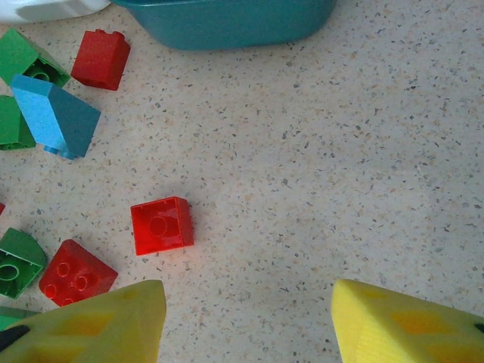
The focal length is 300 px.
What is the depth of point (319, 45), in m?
0.206
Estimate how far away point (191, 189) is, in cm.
20.7
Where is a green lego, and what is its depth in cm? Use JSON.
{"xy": [23, 257], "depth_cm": 20.0}
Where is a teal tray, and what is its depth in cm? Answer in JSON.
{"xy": [182, 24], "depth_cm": 17.6}
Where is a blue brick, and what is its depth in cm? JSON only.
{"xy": [61, 120], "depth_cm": 19.8}
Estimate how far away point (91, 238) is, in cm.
21.5
